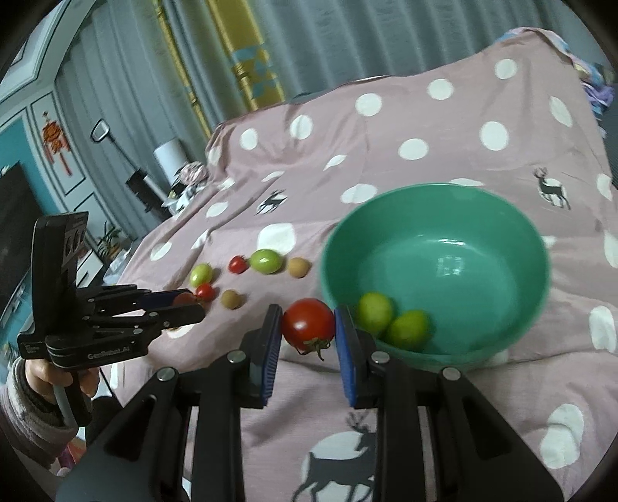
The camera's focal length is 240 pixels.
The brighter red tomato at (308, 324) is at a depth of 11 cm.
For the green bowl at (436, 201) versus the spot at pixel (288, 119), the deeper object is the spot at pixel (288, 119).
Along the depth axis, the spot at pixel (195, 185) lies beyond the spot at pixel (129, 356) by 73 cm.
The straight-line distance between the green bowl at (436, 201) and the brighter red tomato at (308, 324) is 22 cm.
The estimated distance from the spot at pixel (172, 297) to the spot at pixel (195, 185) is 79 cm.
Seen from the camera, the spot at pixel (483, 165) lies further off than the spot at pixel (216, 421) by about 32 cm.
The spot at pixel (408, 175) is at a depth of 42 cm.
